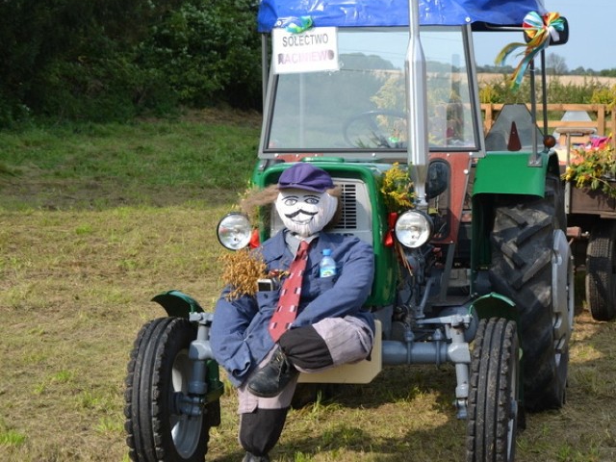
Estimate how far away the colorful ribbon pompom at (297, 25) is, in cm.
516.0
